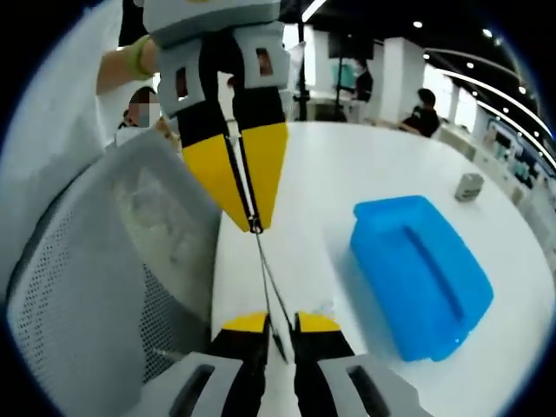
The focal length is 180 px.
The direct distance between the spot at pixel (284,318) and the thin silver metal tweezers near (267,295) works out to 28 mm.
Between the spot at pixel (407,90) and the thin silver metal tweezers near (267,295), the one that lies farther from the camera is the spot at pixel (407,90).
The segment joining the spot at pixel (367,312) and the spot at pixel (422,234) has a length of 134 mm.
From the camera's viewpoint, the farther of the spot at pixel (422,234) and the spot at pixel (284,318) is the spot at pixel (422,234).
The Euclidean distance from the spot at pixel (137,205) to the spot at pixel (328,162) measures 350 mm.
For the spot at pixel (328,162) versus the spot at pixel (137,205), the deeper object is the spot at pixel (328,162).
